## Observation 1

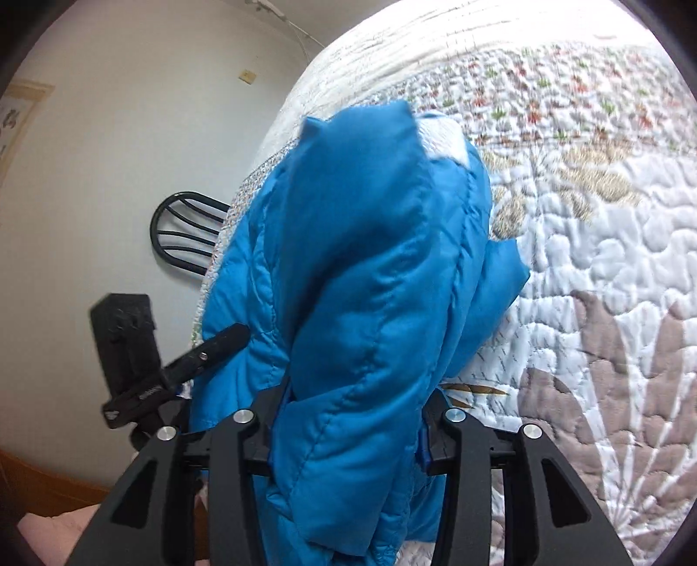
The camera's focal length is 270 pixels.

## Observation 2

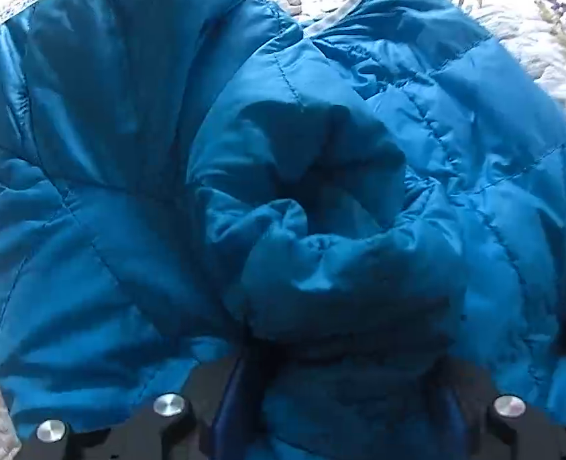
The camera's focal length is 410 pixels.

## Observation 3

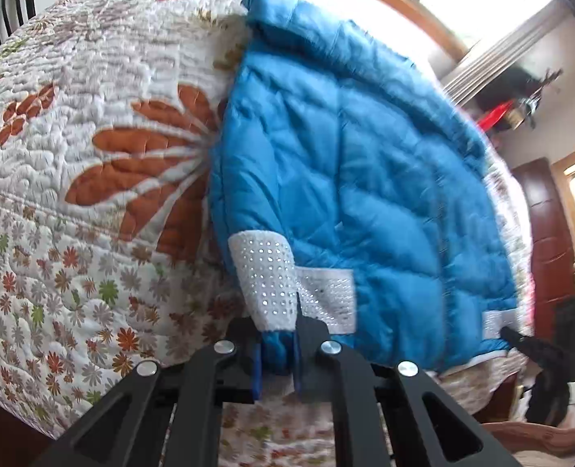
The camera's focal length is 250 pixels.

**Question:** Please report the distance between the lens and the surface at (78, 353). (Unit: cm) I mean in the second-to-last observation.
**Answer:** Roughly 13.0 cm from the viewpoint.

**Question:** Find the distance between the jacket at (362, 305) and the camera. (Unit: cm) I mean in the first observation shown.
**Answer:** It's roughly 7.0 cm from the lens.

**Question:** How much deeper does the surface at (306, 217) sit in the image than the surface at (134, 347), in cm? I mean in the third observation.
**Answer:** It's 4.9 cm farther away.

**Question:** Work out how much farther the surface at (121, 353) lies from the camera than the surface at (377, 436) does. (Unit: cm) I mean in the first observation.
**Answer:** 6.8 cm, approximately.

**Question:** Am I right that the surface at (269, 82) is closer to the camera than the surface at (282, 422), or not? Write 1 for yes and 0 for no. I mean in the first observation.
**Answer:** 0

